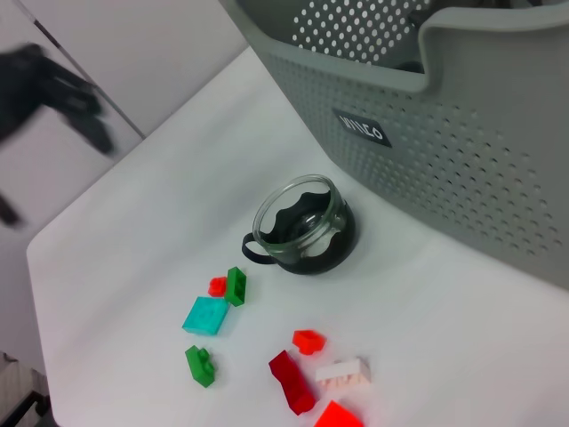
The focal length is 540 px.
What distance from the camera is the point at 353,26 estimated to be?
0.496 metres

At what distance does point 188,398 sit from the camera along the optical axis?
16.19 inches

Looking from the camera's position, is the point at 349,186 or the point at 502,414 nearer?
the point at 502,414

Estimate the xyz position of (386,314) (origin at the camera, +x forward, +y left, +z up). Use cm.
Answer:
(36.1, -6.4, -6.5)

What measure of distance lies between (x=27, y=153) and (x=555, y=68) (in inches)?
28.44

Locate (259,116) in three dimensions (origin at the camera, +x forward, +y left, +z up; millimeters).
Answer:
(655, 38, 123)

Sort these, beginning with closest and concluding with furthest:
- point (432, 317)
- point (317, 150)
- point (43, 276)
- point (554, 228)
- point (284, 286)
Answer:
point (554, 228), point (432, 317), point (284, 286), point (317, 150), point (43, 276)

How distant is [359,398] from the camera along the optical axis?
0.331m

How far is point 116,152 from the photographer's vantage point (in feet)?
2.638

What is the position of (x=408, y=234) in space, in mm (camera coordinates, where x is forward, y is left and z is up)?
(396, -87, -13)

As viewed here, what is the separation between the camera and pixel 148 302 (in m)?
0.523

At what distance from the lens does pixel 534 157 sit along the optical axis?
225mm

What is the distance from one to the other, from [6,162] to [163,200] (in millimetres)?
253

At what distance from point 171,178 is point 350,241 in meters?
0.332

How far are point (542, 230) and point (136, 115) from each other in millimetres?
656

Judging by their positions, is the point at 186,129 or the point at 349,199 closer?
the point at 349,199

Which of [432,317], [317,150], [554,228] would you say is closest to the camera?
[554,228]

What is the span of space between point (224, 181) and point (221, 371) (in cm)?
24.5

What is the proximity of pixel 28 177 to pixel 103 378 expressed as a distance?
390mm

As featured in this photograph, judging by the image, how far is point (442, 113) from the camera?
9.79 inches

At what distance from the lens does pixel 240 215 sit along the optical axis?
0.535 meters

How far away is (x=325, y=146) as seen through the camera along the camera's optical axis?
1.496ft

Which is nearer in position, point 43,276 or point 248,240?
point 248,240
